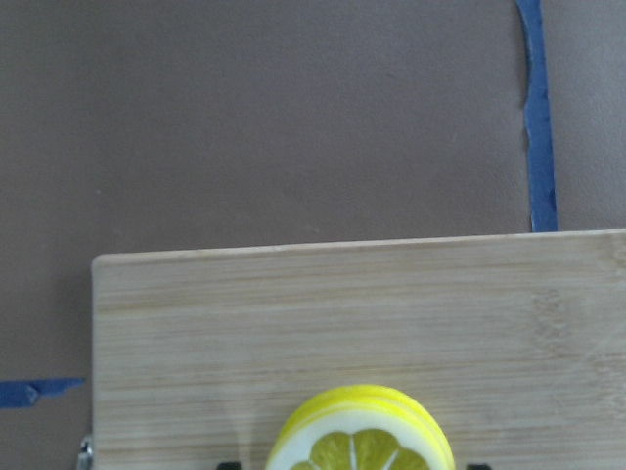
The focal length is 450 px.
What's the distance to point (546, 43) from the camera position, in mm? Point (546, 43) sits about 180 millimeters away.
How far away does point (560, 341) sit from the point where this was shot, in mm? It's 156 millimeters away.
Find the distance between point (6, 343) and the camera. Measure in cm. Its depth is about 17.2 centimeters.
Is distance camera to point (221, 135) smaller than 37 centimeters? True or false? true
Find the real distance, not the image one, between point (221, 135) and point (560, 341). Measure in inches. ~5.7 inches
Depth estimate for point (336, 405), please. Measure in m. 0.132 meters, roughly.
